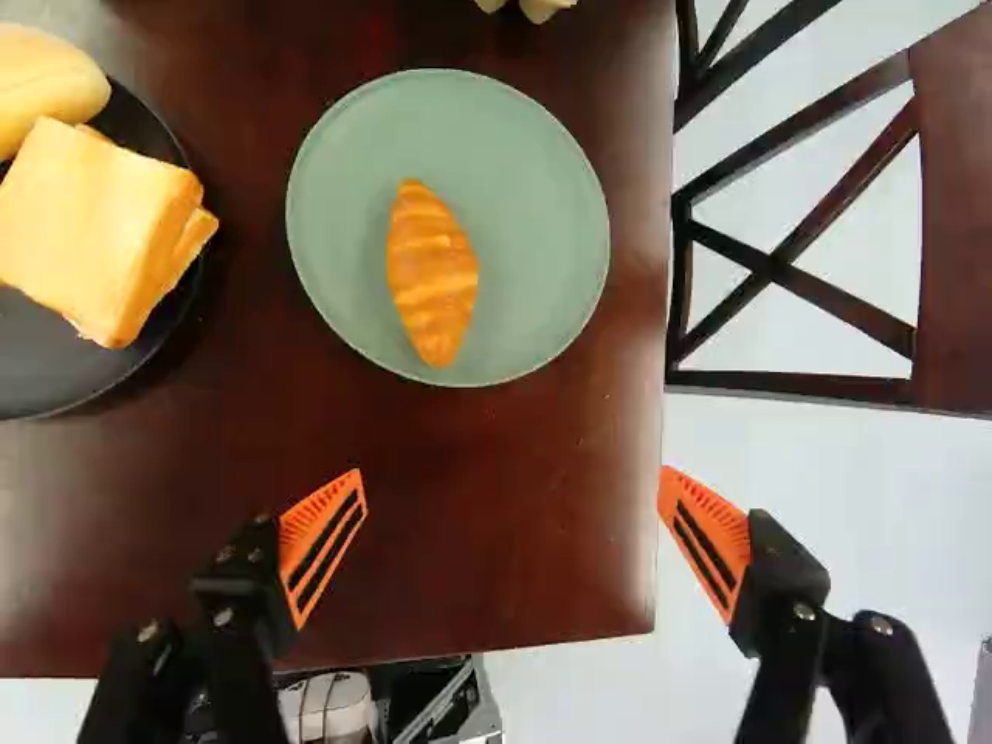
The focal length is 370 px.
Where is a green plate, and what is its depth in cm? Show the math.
Location: (535, 309)
Opposite edges: (285, 227), (608, 227)
Apparent size = 608 - 285 = 323 px
Physical size: about 25.6 cm
Distance = focal length * physical size / apparent size = 370 * 25.6 / 323 = 29.3 cm
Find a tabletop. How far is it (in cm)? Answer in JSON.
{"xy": [482, 575], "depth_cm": 30.9}
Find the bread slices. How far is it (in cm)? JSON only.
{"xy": [96, 234], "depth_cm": 21.3}
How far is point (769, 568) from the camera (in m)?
0.11
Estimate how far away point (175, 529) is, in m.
0.26
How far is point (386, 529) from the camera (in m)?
0.29
